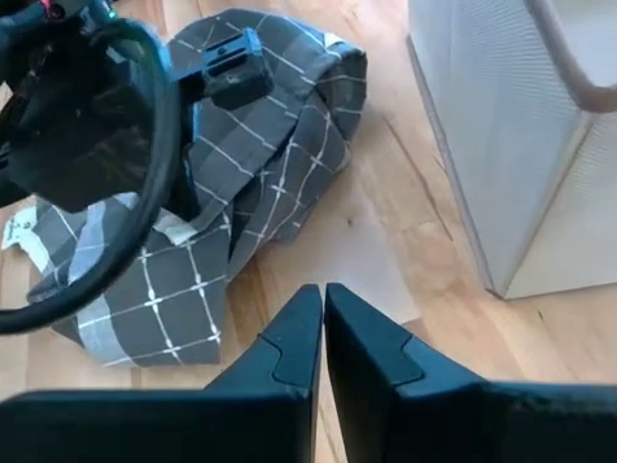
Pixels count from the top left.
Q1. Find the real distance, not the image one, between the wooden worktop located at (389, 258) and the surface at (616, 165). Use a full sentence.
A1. Measured in 3D, the distance from the wooden worktop located at (389, 258) to the surface at (616, 165) is 0.184 meters.

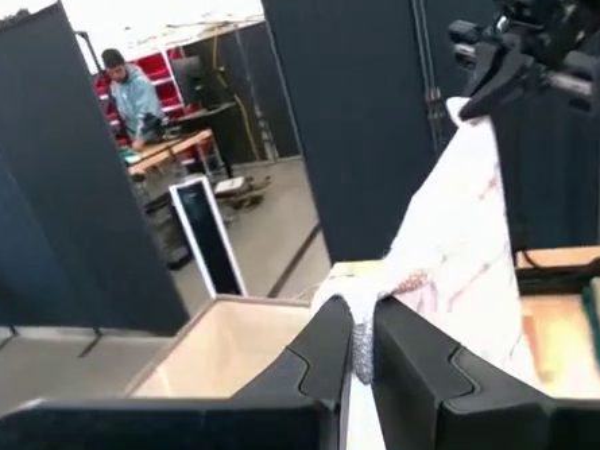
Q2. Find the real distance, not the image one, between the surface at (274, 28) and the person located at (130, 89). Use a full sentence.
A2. Measured in 3D, the distance from the surface at (274, 28) to the person located at (130, 89) is 2.482 meters.

